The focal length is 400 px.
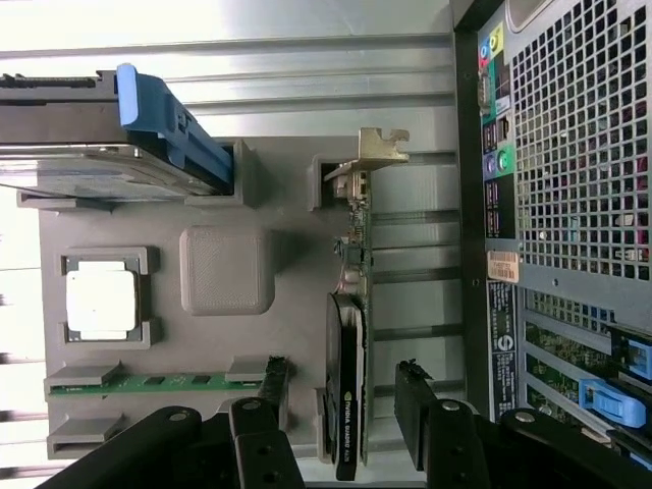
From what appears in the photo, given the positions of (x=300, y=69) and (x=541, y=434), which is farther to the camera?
(x=300, y=69)

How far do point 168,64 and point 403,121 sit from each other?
0.536 feet

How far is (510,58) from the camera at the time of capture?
0.215 m

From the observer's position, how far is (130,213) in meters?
0.262

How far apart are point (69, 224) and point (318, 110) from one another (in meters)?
0.181

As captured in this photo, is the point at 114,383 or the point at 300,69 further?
the point at 300,69

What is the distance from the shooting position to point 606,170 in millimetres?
152

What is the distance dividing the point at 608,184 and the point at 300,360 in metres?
0.201

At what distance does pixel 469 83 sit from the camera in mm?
254

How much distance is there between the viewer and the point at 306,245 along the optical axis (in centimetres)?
26.9

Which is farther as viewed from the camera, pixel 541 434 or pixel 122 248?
pixel 122 248

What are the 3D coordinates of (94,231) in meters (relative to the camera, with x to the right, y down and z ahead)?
(-0.151, -0.011, 0.261)

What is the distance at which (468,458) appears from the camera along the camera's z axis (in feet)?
0.261

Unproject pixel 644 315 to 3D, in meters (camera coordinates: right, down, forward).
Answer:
(0.111, 0.023, 0.138)

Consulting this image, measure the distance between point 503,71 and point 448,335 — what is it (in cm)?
17.0

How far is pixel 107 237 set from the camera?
26.1cm

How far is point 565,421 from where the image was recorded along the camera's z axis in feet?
0.697

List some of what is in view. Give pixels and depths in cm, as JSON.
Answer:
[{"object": "gpu", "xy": [352, 316], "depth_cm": 19.6}, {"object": "hard drive", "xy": [92, 168], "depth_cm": 14.2}, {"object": "open computer case", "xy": [490, 306], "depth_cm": 26.3}, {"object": "narrow green RAM stick", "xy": [153, 381], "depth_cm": 25.3}, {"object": "grey tray", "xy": [294, 306], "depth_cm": 27.1}, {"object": "processor", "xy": [99, 306], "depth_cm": 24.9}]
